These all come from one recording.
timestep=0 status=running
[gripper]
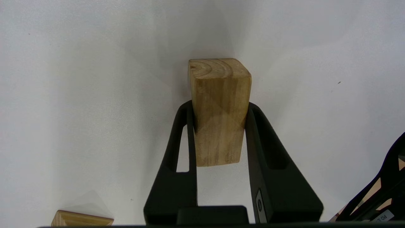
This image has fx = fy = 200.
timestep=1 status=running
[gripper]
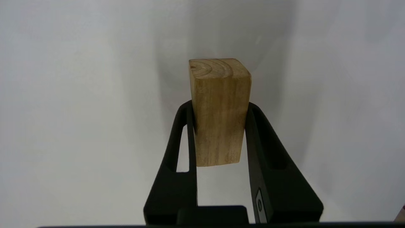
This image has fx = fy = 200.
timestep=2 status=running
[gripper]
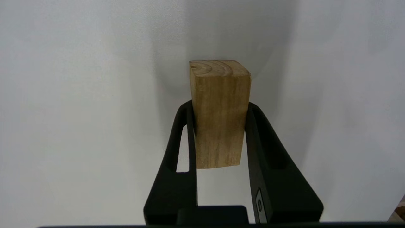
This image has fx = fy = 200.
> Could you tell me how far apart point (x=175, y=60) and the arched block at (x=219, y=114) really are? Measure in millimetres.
48
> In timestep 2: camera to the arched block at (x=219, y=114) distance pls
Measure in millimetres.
104
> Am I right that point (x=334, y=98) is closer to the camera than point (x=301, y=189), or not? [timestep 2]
no
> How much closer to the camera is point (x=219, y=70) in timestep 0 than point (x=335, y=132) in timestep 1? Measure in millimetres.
60
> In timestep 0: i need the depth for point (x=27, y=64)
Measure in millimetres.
110
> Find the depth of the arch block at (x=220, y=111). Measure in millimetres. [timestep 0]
102
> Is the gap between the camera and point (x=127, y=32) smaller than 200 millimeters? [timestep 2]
yes
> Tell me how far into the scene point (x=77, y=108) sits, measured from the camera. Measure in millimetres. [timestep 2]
140
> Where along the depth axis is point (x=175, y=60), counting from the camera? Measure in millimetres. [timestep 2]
126
